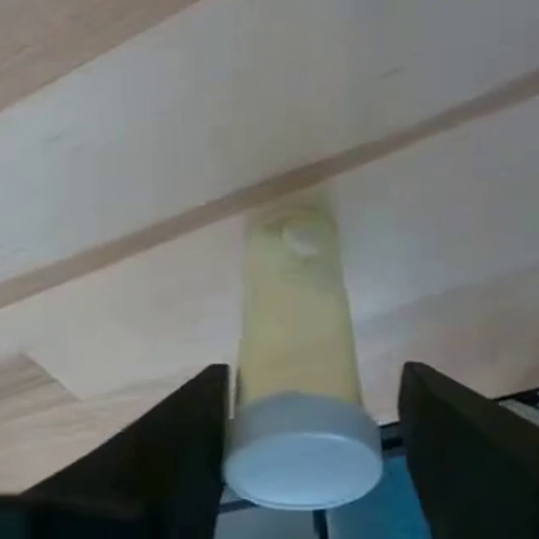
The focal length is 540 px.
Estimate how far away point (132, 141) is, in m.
0.113
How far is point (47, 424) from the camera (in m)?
0.190
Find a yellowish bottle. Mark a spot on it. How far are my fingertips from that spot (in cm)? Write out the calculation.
Where the fingertips would meet: at (316, 386), depth: about 10.9 cm
Yellowish bottle: at (297, 351), depth: about 10.1 cm
Ahead = object depth - fingertip depth = 10.1 - 10.9 = -0.8 cm
Right of the fingertips: about -0.4 cm
Down from the fingertips: about -0.8 cm
Straight-line distance = sqrt(ahead^2 + right^2 + down^2) = sqrt((-0.8)^2 + (-0.4)^2 + (-0.8)^2) = 1.2 cm
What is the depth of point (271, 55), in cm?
10.0
